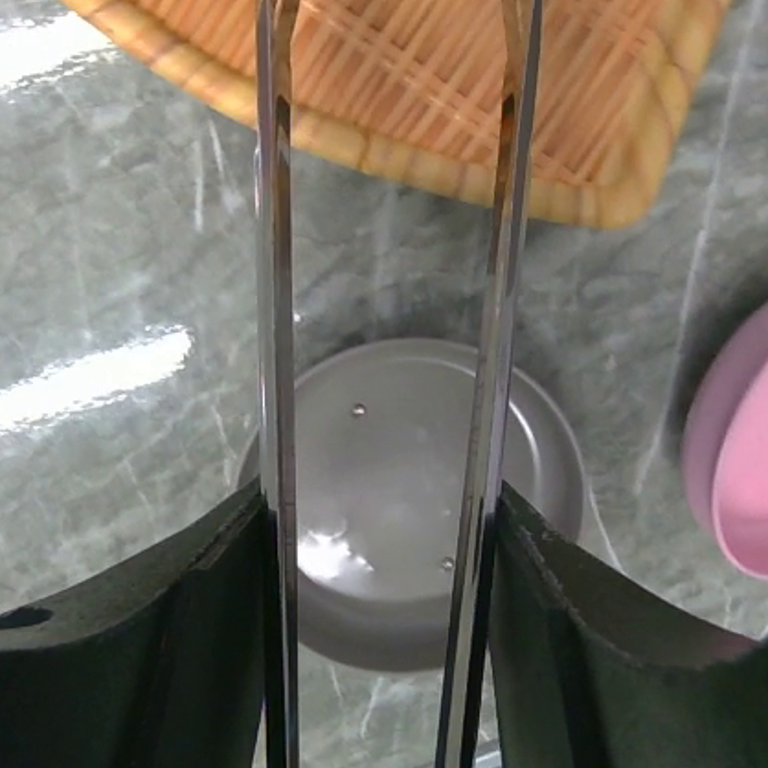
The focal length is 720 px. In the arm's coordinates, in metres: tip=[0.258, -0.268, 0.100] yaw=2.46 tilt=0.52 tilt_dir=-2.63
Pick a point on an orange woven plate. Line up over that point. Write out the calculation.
Orange woven plate: at (397, 54)
Where the gripper would land: (339, 353)
Offset right in the image ~ 0.015 m
Offset up in the image ~ 0.085 m
Image right, in the arm's axes = (cos(yaw), sin(yaw)) = (cos(2.46), sin(2.46)) = (-0.777, 0.630)
Image up, in the arm's axes = (-sin(yaw), cos(yaw)) = (-0.630, -0.777)
Move = offset right * image right + offset up * image up = 0.015 * (-0.777, 0.630) + 0.085 * (-0.630, -0.777) = (-0.065, -0.057) m
Target = tip + move = (0.258, -0.268) + (-0.065, -0.057) = (0.193, -0.325) m
Distance to move = sqrt((-0.065)**2 + (-0.057)**2) = 0.086 m
Lined up before the move (within 0.02 m)? 0.086 >= 0.02, so no
